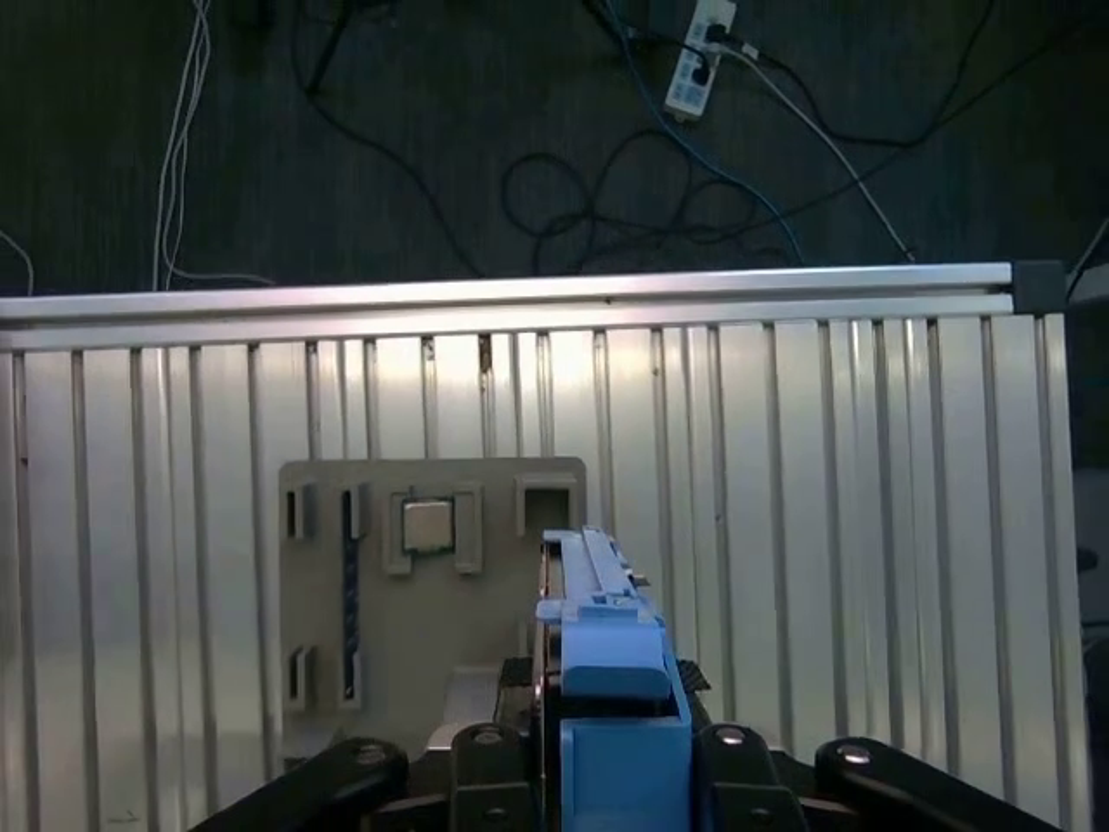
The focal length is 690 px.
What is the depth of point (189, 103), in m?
1.322
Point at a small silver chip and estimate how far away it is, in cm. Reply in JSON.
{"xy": [428, 524], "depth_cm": 45.5}
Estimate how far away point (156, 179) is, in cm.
131.7
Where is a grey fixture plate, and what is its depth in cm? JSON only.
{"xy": [432, 590], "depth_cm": 46.6}
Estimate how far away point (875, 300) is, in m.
0.487
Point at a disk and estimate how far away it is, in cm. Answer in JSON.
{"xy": [600, 685], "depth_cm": 11.6}
